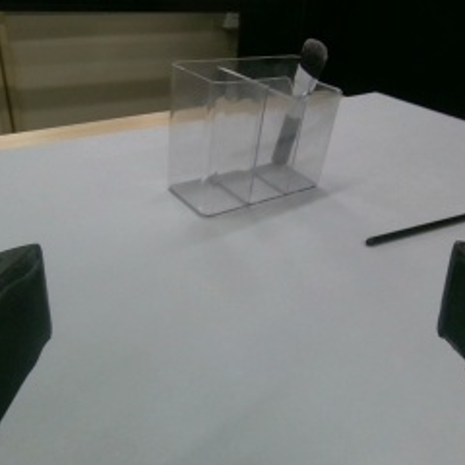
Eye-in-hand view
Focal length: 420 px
Edge to edge, the organizer spans 0.13 m.
